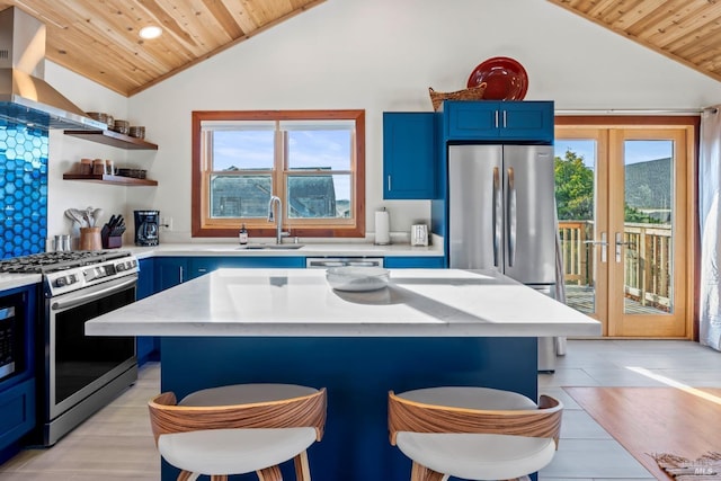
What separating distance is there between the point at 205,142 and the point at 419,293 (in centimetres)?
350

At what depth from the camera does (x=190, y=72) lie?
4.48m

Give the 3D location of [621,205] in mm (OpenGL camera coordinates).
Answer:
(2496, 334, -4613)

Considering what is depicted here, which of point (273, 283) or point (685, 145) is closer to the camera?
point (273, 283)

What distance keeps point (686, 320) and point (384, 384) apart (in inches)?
167

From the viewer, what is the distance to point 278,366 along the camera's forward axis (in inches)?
63.5

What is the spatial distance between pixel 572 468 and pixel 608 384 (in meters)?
1.36

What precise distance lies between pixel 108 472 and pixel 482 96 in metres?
3.57

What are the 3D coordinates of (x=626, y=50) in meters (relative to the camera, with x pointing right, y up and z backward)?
(2.45, 1.75, -4.44)

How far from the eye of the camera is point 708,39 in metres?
3.99

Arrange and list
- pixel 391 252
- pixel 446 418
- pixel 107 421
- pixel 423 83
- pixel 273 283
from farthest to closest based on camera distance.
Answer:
pixel 423 83, pixel 391 252, pixel 107 421, pixel 273 283, pixel 446 418

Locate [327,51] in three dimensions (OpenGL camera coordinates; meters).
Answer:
(-0.31, 1.75, -4.46)

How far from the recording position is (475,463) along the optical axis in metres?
1.14

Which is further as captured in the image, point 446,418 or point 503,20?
point 503,20

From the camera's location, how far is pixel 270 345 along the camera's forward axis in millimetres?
1609

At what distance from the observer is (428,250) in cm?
385

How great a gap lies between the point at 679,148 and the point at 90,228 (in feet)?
17.2

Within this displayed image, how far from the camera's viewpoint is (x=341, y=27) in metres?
4.46

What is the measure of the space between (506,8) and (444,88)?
3.04 ft

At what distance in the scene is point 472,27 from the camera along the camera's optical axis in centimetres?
443

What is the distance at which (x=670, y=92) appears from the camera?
175 inches

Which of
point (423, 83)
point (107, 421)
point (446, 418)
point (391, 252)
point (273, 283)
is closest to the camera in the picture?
point (446, 418)

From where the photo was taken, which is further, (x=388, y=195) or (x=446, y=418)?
(x=388, y=195)
